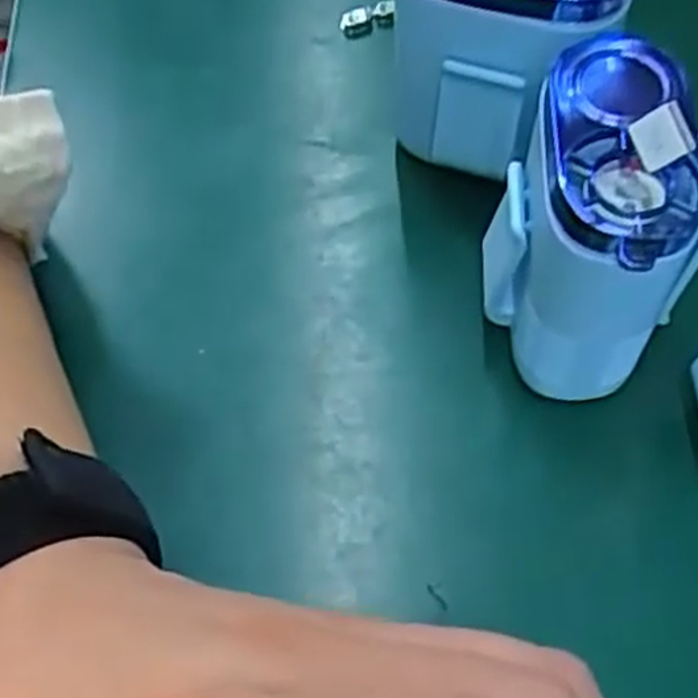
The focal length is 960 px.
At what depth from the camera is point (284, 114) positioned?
365 mm

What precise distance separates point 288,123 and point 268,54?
42 mm

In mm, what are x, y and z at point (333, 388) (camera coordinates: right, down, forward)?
(-5, 13, 306)

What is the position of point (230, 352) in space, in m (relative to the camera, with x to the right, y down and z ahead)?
(-0.039, 0.002, 0.316)

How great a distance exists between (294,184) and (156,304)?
65 mm

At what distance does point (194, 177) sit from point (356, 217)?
0.061 m

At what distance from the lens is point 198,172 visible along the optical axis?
0.350 meters

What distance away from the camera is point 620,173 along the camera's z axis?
242 mm

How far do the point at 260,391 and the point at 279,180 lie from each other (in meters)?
0.081

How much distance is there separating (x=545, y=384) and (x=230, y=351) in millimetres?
102

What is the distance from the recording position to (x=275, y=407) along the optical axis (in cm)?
30.7

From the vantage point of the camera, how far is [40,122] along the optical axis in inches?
10.59

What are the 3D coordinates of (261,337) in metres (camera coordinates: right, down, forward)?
(-0.029, -0.003, 0.316)

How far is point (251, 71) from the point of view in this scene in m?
0.382

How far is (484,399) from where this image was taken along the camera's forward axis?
301 millimetres

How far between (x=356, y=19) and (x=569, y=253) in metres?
0.183

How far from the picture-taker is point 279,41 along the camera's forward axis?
0.391m

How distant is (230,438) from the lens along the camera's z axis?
0.306 m
